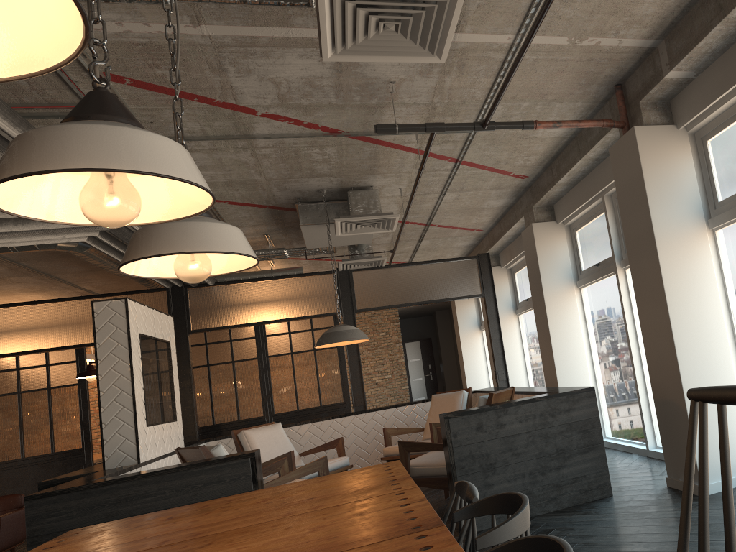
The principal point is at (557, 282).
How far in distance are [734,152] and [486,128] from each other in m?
1.76

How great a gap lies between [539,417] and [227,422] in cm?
600

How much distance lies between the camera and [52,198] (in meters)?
1.22

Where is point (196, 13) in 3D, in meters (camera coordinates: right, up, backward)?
(-1.82, 1.35, -3.01)

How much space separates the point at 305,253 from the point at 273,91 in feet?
12.5

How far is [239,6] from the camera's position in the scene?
3012 millimetres

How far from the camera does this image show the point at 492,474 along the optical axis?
4243 mm

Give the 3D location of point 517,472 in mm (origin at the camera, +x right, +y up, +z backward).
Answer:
(-282, -1372, -4305)

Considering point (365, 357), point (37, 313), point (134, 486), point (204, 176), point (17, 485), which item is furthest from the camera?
point (365, 357)

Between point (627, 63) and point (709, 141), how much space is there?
0.84m

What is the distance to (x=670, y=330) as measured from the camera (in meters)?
4.23

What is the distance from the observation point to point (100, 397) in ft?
14.9

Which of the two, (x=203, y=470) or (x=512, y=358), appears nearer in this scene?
(x=203, y=470)

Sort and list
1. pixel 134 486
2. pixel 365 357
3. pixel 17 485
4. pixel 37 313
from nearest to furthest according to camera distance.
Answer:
pixel 134 486 → pixel 37 313 → pixel 17 485 → pixel 365 357

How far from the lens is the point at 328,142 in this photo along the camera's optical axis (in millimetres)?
4838

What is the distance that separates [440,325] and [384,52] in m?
12.2

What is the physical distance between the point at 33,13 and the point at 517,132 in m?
4.72

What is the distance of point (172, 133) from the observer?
4234mm

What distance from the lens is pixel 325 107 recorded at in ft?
13.9

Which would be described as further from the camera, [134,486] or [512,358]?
[512,358]

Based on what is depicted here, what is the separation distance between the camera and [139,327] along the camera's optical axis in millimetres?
4916

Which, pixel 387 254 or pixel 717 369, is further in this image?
pixel 387 254

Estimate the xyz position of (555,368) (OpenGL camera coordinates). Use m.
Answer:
(-0.02, -0.99, -6.82)
